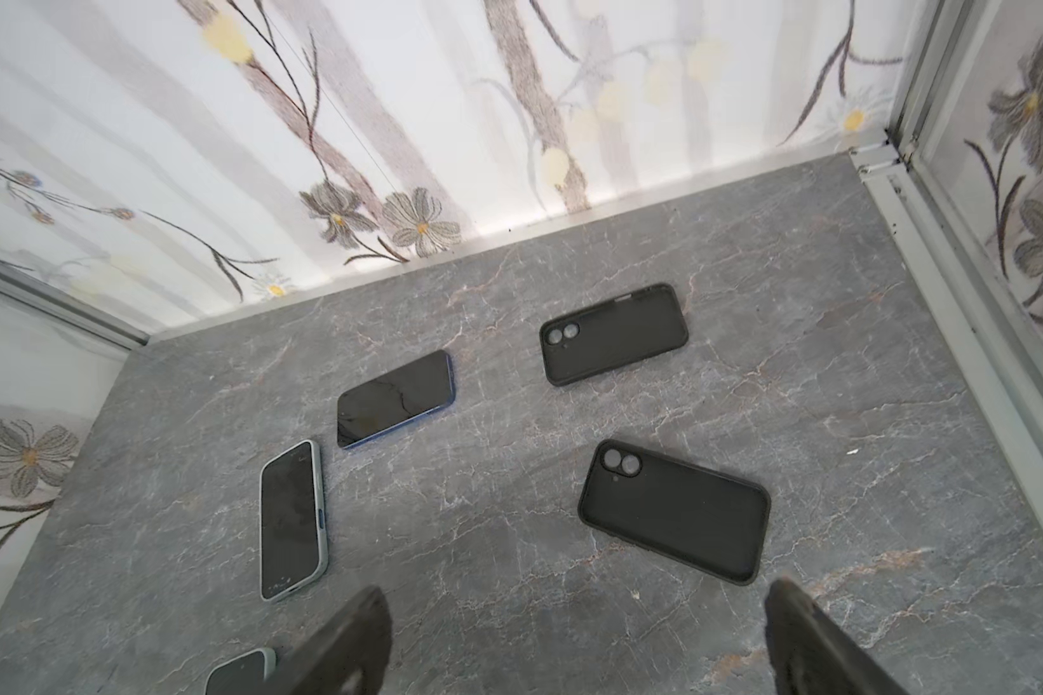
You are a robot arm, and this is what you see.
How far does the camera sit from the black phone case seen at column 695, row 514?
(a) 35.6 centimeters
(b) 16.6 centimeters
a
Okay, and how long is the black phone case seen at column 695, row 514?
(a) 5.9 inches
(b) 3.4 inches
a
